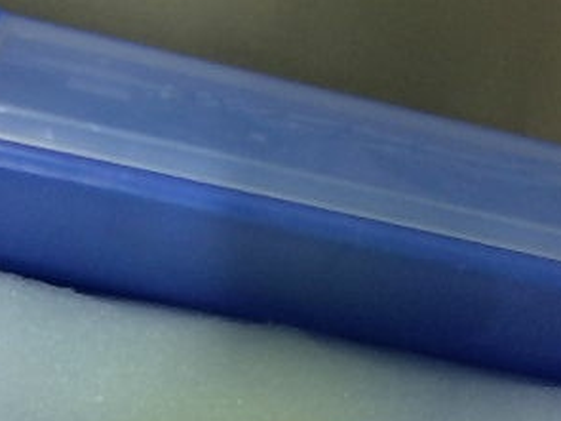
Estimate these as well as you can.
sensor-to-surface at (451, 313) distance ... 19.4 centimetres
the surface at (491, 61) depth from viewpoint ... 24.1 centimetres
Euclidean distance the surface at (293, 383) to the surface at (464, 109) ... 9.1 centimetres
